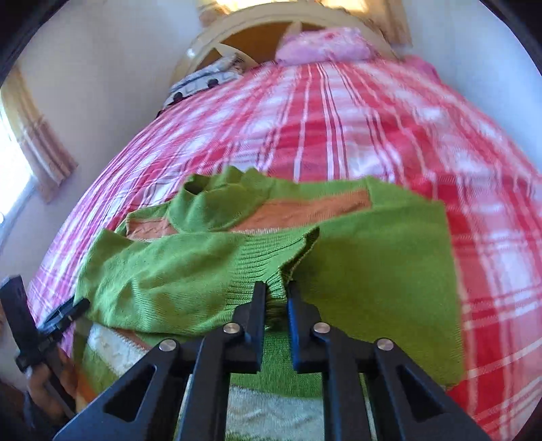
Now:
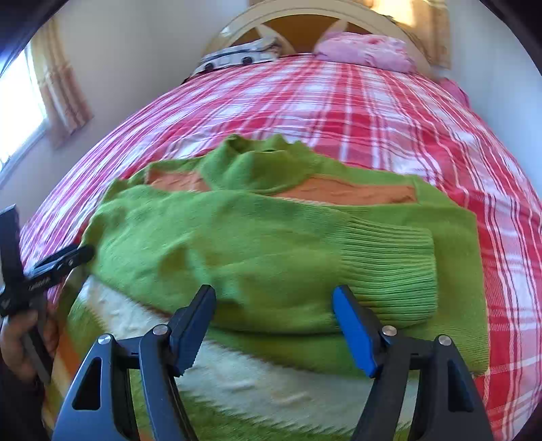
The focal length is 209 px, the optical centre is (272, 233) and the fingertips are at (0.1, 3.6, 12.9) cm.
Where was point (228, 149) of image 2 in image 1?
[186, 193]
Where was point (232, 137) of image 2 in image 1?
[191, 178]
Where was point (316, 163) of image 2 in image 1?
[267, 188]
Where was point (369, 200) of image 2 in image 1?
[318, 216]
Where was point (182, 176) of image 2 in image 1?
[156, 223]
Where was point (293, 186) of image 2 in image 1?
[246, 217]
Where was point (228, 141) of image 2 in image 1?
[185, 185]
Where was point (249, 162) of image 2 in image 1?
[203, 203]
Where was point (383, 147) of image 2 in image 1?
[339, 151]
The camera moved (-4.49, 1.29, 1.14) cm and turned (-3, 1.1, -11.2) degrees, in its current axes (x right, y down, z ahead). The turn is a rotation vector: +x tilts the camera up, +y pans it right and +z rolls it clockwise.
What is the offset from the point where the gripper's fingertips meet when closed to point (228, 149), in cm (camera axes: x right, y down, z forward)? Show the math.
Match in image 1: (186, 193)
Lens distortion: too large to triangulate
Estimated depth ≈ 21.4 cm
Right of the camera ≈ -4.8 cm
Down from the camera ≈ -9.3 cm
Offset = (right, down, depth) − fingertips = (-4.8, -9.3, 21.4) − (0.1, 3.6, 12.9) = (-4.9, -12.9, 8.5) cm
Between the fingers? no
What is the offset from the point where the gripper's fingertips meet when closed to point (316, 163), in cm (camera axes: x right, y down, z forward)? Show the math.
Match in image 1: (267, 188)
Lens distortion: too large to triangulate
Estimated depth ≈ 20.7 cm
Right of the camera ≈ 4.7 cm
Down from the camera ≈ -7.3 cm
Offset = (right, down, depth) − fingertips = (4.7, -7.3, 20.7) − (0.1, 3.6, 12.9) = (4.6, -10.9, 7.8) cm
Between the fingers? no
